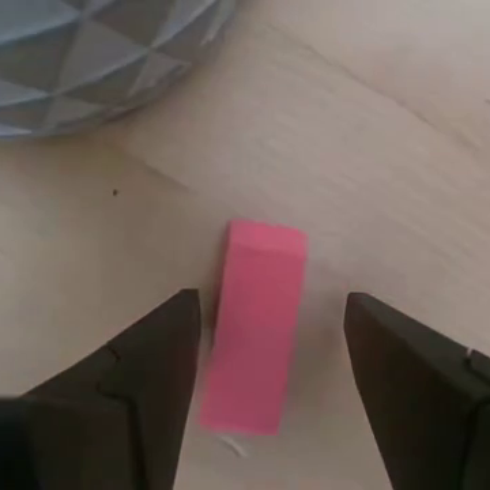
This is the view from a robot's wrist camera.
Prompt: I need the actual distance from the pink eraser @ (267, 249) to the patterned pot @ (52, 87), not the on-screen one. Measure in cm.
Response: 5.8 centimetres

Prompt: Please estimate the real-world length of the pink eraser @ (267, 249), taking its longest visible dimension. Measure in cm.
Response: 5.0 centimetres

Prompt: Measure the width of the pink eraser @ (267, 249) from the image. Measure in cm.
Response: 1.8 centimetres

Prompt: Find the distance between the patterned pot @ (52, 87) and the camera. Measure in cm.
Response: 7.3 centimetres

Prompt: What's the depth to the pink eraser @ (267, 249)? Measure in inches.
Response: 4.2 inches

